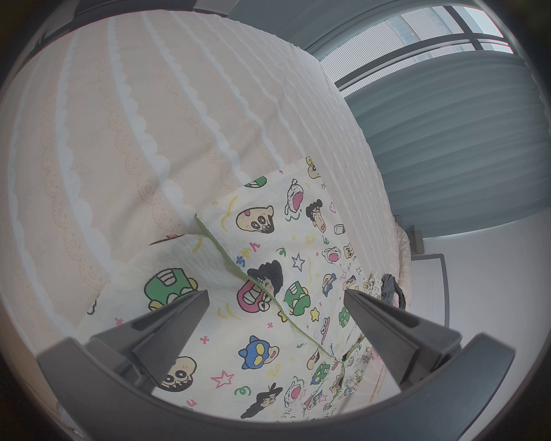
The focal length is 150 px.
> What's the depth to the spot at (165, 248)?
100 mm.
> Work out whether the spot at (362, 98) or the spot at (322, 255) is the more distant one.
The spot at (362, 98).
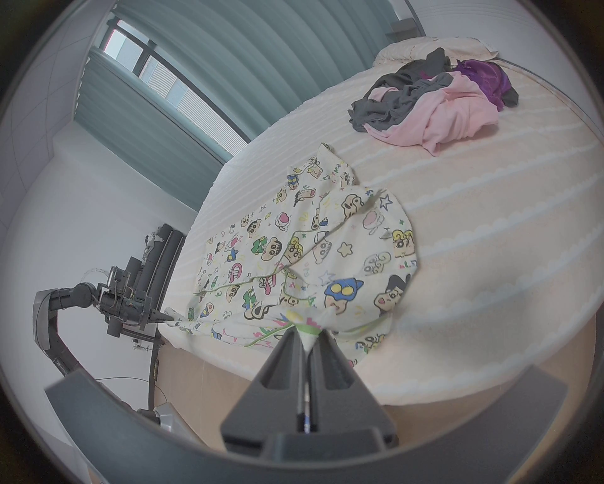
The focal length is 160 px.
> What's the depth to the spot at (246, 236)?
437 mm.
